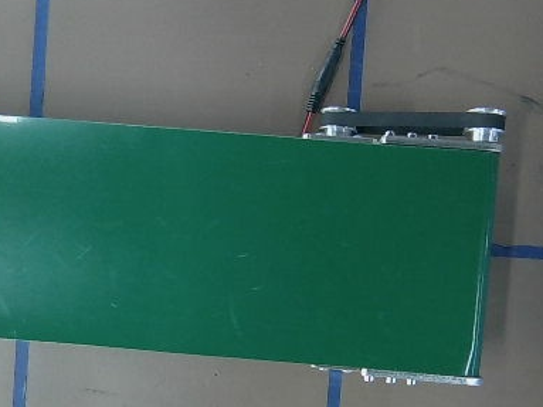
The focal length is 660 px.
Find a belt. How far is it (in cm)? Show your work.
Position in the image: (143, 233)
Edges: (140, 347), (151, 128)
Apparent span = √((151 - 140)² + (347 - 128)²) = 219 px
True span ≈ 14.5 cm
Depth = focal length · true span / apparent span = 660 · 14.5 / 219 = 43.7 cm
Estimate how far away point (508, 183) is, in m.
0.500
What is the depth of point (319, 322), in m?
0.433
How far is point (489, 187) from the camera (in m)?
0.428
